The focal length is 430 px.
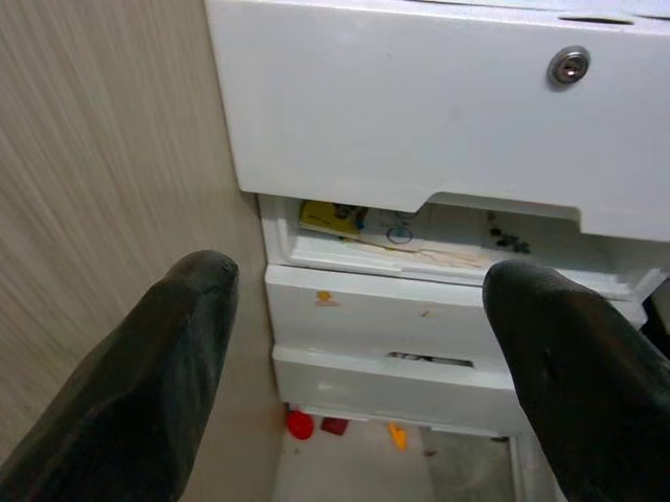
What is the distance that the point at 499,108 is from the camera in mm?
257

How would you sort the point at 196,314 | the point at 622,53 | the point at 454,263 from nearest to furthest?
the point at 196,314 → the point at 622,53 → the point at 454,263

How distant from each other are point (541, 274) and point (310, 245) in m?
0.36

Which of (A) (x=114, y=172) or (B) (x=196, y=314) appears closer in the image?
(B) (x=196, y=314)

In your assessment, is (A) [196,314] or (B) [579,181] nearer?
(A) [196,314]

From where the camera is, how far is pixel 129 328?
6.5 cm

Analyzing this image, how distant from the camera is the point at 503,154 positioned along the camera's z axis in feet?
0.92

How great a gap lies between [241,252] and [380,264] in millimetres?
142

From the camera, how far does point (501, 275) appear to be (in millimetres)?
94

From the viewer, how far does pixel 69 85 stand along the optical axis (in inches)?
5.69

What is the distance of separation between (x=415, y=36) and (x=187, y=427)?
231 mm

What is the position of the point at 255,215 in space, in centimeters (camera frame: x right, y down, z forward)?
(-7.6, -3.2, 39.5)

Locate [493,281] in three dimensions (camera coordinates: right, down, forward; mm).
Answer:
(36, 7, 98)

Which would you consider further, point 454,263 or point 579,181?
point 454,263

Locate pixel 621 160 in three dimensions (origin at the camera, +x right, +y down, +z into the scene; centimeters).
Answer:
(18.4, -5.8, 27.1)

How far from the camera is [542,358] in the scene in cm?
7.4

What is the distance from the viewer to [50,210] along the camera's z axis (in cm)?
14.2

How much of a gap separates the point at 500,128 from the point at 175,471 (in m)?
0.26

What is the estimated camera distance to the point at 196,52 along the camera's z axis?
0.780 feet

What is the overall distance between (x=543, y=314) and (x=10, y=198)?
147mm

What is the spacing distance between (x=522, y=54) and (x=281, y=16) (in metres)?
0.14

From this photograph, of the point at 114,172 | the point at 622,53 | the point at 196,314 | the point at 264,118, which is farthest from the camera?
the point at 264,118

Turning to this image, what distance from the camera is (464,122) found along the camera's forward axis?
26.8 centimetres
